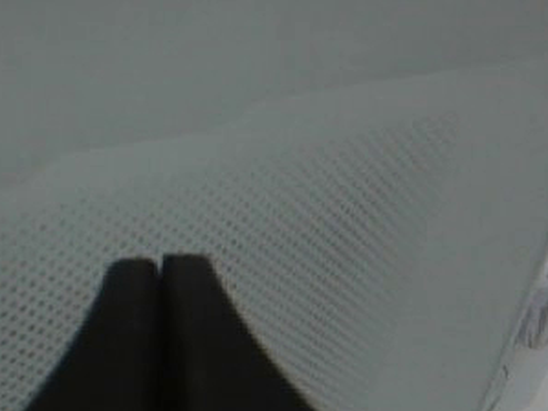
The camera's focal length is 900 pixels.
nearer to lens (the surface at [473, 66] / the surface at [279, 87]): The surface at [279, 87]
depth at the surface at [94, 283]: 137 millimetres
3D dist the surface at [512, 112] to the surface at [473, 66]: 18 millimetres
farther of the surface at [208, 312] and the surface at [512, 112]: The surface at [512, 112]
